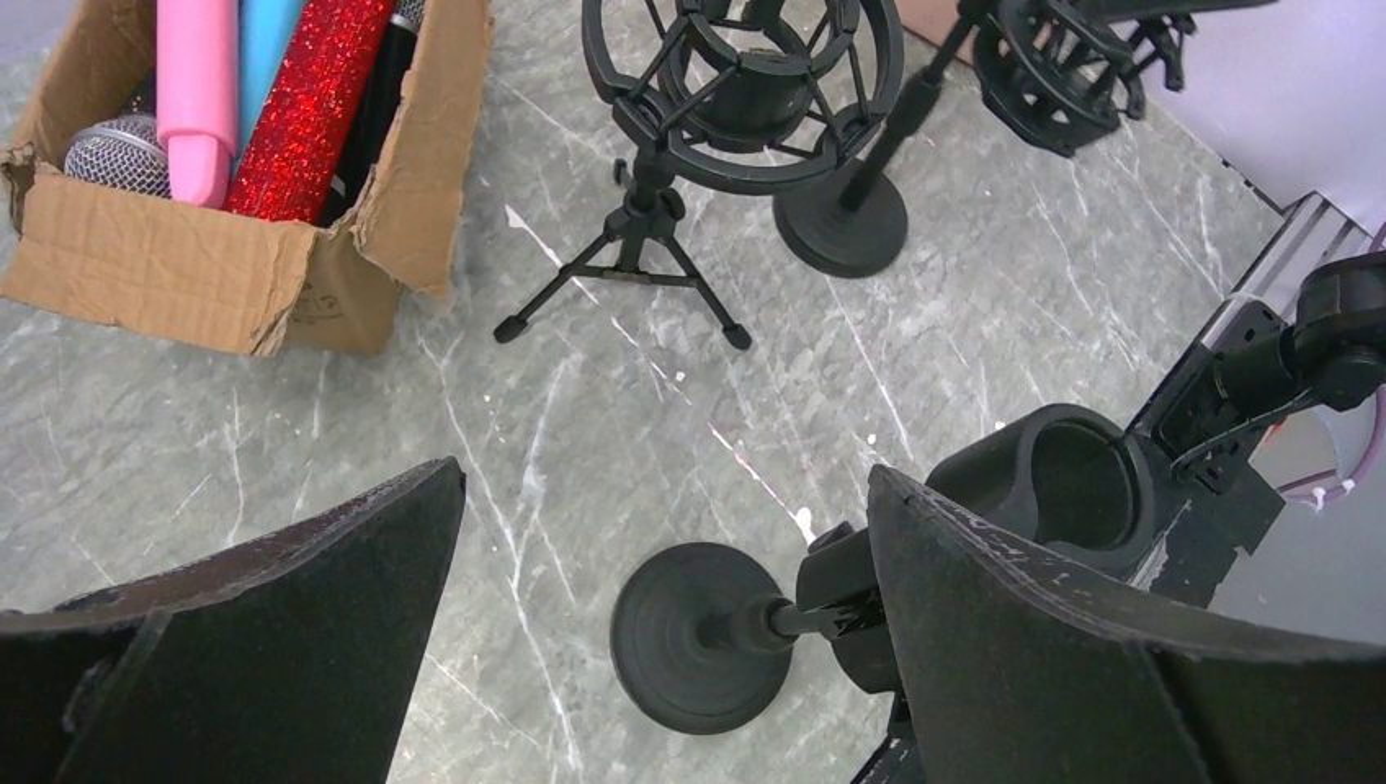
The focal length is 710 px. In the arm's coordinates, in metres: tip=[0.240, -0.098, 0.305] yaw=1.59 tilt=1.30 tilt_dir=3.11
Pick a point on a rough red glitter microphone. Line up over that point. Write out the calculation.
Rough red glitter microphone: pixel (281, 183)
Spot straight below the gripper: (585, 620)
Offset right in the picture ≈ -0.166 m
Offset up in the picture ≈ 0.182 m
Picture right, in the arm's axes = (cos(yaw), sin(yaw)) = (cos(1.59), sin(1.59)) = (-0.019, 1.000)
Picture up, in the arm's axes = (-sin(yaw), cos(yaw)) = (-1.000, -0.019)
Move = offset right · picture right + offset up · picture up = -0.166 · (-0.019, 1.000) + 0.182 · (-1.000, -0.019) = (-0.179, -0.169) m
Target = tip + move = (0.240, -0.098) + (-0.179, -0.169) = (0.061, -0.267) m
Distance to move = √((-0.179)² + (-0.169)²) = 0.246 m
Lined up before the move (within 0.02 m)? 0.246 ≥ 0.02, so no
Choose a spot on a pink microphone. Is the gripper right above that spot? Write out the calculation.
Pink microphone: pixel (195, 57)
Spot straight below the gripper: (585, 620)
Offset right in the picture ≈ -0.211 m
Offset up in the picture ≈ 0.235 m
Picture right, in the arm's axes = (cos(yaw), sin(yaw)) = (cos(1.59), sin(1.59)) = (-0.019, 1.000)
Picture up, in the arm's axes = (-sin(yaw), cos(yaw)) = (-1.000, -0.019)
Move = offset right · picture right + offset up · picture up = -0.211 · (-0.019, 1.000) + 0.235 · (-1.000, -0.019) = (-0.231, -0.215) m
Target = tip + move = (0.240, -0.098) + (-0.231, -0.215) = (0.009, -0.313) m
Distance to move = √((-0.231)² + (-0.215)²) = 0.316 m
Lined up (within 0.02 m)? 0.316 ≥ 0.02, so no
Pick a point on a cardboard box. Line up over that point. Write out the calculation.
Cardboard box: pixel (223, 281)
Spot straight below the gripper: (585, 620)
Offset right in the picture ≈ -0.181 m
Offset up in the picture ≈ 0.128 m
Picture right, in the arm's axes = (cos(yaw), sin(yaw)) = (cos(1.59), sin(1.59)) = (-0.019, 1.000)
Picture up, in the arm's axes = (-sin(yaw), cos(yaw)) = (-1.000, -0.019)
Move = offset right · picture right + offset up · picture up = -0.181 · (-0.019, 1.000) + 0.128 · (-1.000, -0.019) = (-0.125, -0.183) m
Target = tip + move = (0.240, -0.098) + (-0.125, -0.183) = (0.115, -0.281) m
Distance to move = √((-0.125)² + (-0.183)²) = 0.222 m
Lined up before the move (within 0.02 m)? 0.222 ≥ 0.02, so no
